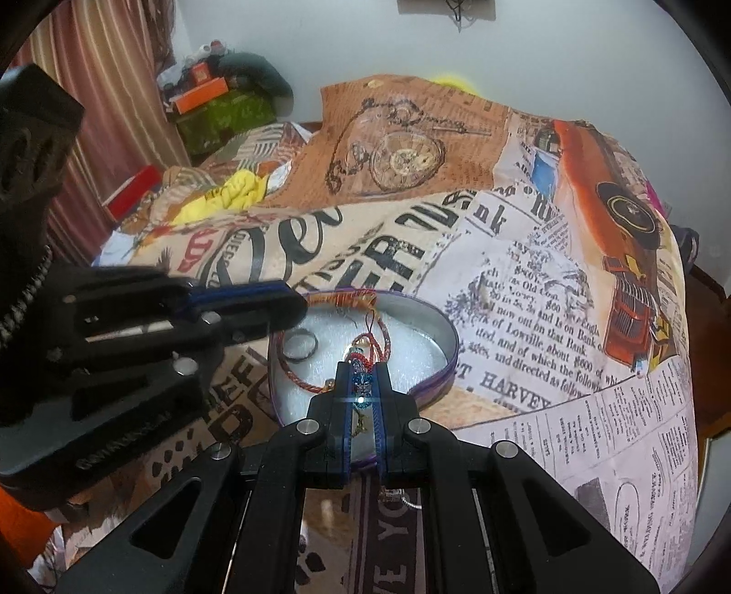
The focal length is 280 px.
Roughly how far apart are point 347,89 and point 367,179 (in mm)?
245

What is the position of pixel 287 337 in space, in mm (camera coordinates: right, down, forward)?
(-38, 20, 153)

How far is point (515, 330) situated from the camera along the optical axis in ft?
0.537

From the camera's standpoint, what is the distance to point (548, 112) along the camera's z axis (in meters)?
0.790

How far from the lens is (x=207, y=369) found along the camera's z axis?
0.248 feet

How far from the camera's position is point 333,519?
0.352 feet

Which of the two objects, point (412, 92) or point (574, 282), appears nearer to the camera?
point (574, 282)

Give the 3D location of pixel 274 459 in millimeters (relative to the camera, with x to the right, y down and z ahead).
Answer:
(-22, 42, 64)

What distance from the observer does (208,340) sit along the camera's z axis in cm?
8.4

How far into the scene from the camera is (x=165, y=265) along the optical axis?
264mm

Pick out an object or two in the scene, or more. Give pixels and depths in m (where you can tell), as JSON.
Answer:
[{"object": "striped curtain", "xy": [105, 114]}, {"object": "orange box", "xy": [201, 93], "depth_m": 0.960}, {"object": "dark ring", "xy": [299, 345]}, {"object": "red-gold thread bracelet", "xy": [315, 361]}, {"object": "heart-shaped tin", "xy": [445, 331], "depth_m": 0.144}]

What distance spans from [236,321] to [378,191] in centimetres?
38.6

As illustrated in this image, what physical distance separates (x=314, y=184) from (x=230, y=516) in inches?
20.36

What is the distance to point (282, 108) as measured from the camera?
54.69 inches

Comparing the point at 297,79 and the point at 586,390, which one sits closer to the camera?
the point at 586,390

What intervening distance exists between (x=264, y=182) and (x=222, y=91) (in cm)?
103.6

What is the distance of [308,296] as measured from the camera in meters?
0.163

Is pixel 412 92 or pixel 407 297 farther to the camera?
pixel 412 92
